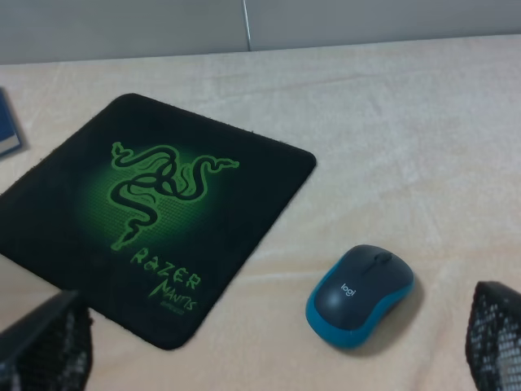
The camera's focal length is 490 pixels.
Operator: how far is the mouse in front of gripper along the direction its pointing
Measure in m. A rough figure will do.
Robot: 0.22 m
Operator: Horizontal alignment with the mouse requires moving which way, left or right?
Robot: right
